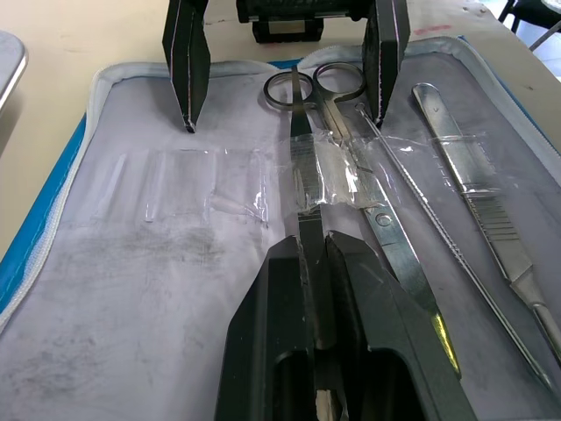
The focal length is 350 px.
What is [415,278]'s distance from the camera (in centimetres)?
9.8

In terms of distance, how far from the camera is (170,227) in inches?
4.41

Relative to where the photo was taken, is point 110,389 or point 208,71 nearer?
point 110,389

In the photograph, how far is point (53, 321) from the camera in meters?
0.10

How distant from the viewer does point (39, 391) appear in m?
0.08

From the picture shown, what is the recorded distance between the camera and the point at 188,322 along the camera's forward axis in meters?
0.09

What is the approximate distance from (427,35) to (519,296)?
0.15 metres

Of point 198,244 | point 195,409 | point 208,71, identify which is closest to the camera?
point 195,409

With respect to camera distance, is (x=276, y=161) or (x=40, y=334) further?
(x=276, y=161)

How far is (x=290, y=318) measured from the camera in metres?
0.06

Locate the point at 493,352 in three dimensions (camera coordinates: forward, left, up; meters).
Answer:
(0.086, -0.053, -0.036)

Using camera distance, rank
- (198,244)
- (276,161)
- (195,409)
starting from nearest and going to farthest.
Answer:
(195,409)
(198,244)
(276,161)

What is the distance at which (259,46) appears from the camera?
0.20 metres

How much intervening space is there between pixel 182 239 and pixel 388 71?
0.329ft

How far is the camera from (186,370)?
0.277 ft

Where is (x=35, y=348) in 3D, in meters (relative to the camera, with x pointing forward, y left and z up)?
(0.090, 0.065, -0.037)

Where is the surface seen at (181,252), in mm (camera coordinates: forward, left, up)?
(104, 30, -13)

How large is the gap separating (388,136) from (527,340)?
0.267ft

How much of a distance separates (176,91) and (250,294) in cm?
9.8

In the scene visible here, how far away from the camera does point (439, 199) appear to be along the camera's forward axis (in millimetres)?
116

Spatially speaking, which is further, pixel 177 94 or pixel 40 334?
pixel 177 94

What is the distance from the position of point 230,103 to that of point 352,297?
0.380 ft

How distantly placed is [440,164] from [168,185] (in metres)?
0.10
